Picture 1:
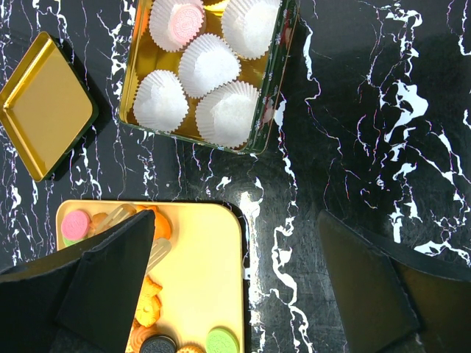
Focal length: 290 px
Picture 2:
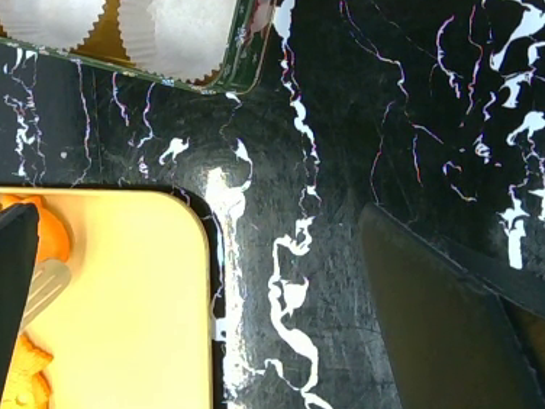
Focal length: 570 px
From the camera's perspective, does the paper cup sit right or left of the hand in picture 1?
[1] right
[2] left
2
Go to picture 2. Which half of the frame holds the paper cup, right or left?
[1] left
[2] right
1
